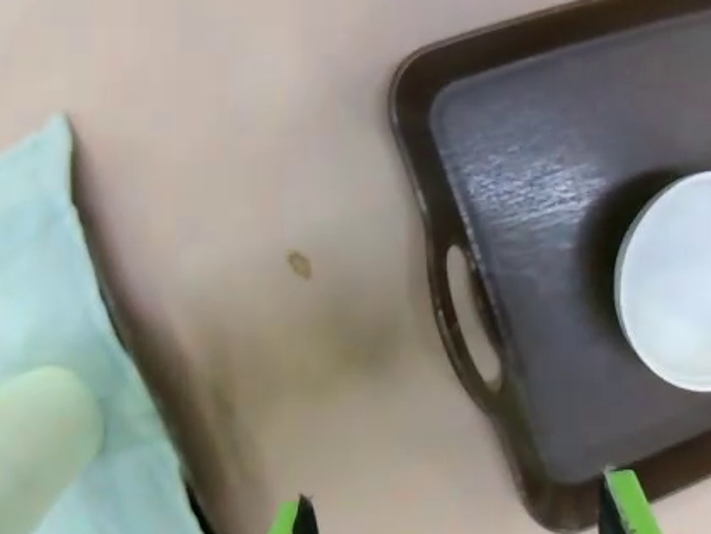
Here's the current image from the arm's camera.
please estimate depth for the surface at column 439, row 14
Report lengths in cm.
Maybe 30.3 cm.
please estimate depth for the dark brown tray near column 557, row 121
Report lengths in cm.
Maybe 29.3 cm.
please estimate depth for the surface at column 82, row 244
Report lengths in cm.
Maybe 29.8 cm.
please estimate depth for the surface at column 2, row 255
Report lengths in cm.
Maybe 29.4 cm.
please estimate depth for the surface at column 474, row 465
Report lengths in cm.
Maybe 34.9 cm.
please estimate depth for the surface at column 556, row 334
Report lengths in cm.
Maybe 30.7 cm.
